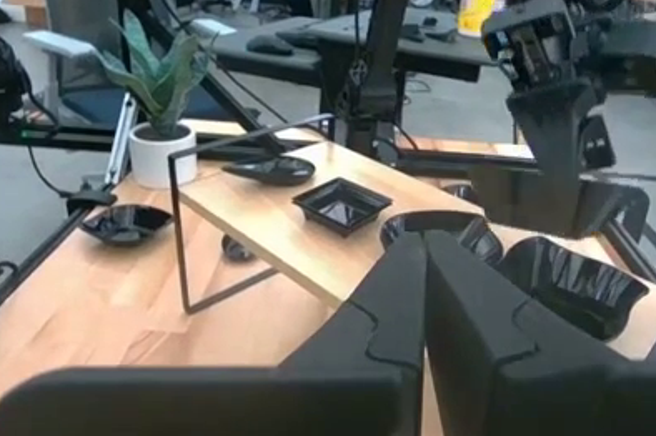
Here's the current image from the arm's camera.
Need to align with the larger black dish at pixel <580, 285>: what's my horizontal and vertical correction (centimetres)?
Right 13.1 centimetres and down 15.2 centimetres
What's the remaining forward stroke to the larger black dish at pixel <580, 285> (centimetres)?
21.9 centimetres
